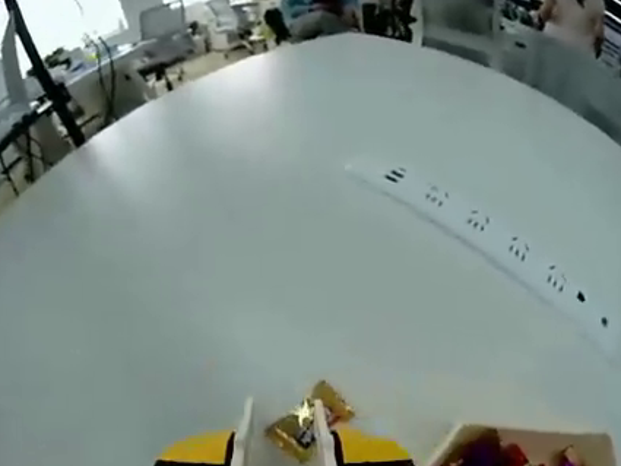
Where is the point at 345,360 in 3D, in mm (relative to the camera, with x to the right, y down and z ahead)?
(21, 72, 166)

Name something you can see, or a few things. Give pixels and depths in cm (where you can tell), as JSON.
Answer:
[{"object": "white power strip", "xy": [498, 241], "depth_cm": 22.1}, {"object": "gold-wrapped candy", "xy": [309, 415]}]

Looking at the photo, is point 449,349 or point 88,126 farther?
point 88,126

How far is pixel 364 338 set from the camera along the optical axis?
174 millimetres

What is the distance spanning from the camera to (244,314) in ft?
0.62

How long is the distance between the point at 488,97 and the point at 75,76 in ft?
6.93

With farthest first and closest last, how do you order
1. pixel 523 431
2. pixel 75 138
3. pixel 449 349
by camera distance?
1. pixel 75 138
2. pixel 449 349
3. pixel 523 431

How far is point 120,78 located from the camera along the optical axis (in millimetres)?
1750

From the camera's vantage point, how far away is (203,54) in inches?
151.06

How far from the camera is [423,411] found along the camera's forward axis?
0.14 metres

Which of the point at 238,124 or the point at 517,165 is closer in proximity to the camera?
the point at 517,165

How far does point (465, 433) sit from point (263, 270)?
0.532 feet

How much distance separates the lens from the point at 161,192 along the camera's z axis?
290 mm

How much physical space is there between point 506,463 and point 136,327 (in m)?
0.25

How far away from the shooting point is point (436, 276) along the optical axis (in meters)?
0.20

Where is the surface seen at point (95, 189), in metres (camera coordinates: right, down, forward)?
(-0.264, -0.067, 0.318)

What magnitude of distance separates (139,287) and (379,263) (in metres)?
0.18

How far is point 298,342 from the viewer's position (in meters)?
0.17
